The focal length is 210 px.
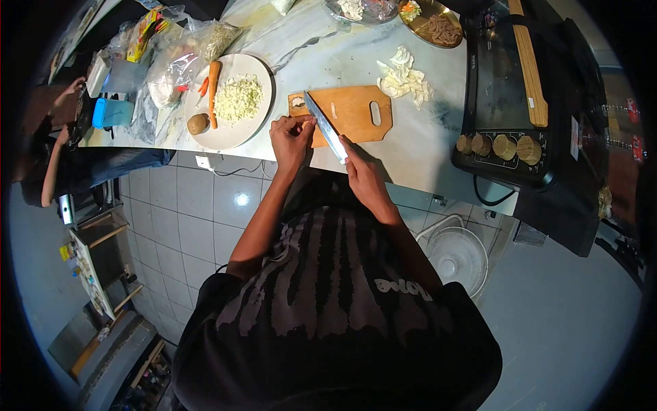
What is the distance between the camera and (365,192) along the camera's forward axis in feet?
1.346

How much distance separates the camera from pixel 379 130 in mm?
449

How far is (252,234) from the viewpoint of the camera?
40.7 centimetres

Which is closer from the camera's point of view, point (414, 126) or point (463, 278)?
point (414, 126)

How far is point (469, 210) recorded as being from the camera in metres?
1.426

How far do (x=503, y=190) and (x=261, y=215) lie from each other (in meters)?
0.678

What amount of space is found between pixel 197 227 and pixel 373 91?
68.91 inches

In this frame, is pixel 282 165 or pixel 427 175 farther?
pixel 427 175

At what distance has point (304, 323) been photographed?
0.185 meters

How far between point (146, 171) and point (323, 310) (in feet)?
7.000

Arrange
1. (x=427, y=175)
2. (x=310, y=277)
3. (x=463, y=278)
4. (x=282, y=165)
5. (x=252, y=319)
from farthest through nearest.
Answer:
(x=463, y=278)
(x=427, y=175)
(x=282, y=165)
(x=310, y=277)
(x=252, y=319)

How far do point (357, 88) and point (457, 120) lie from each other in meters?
0.270

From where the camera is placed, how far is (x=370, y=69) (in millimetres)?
411

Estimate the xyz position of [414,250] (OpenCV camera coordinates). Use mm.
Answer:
(174, 80, 412)

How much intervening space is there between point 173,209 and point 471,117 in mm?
2095

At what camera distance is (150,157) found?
1147mm

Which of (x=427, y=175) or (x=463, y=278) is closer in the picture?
(x=427, y=175)

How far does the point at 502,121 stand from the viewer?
1.313 feet

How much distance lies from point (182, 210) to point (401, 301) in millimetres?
1906

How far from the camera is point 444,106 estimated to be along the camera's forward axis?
43.0cm

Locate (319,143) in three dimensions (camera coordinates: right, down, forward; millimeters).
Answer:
(-28, -156, 460)

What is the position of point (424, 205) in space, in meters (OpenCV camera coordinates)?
(0.676, -0.048, 1.425)

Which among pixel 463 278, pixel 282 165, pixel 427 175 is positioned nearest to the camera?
pixel 282 165
